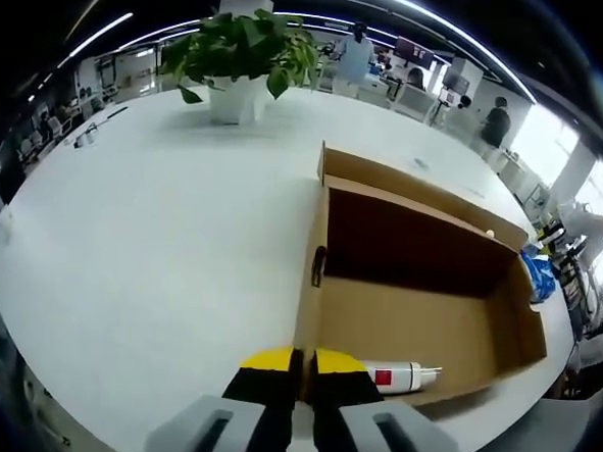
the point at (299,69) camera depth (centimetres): 41.1
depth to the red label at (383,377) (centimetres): 12.9
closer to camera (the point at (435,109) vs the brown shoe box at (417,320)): brown shoe box at (417,320)
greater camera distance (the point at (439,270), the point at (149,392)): point at (439,270)
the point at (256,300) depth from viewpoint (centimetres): 19.4
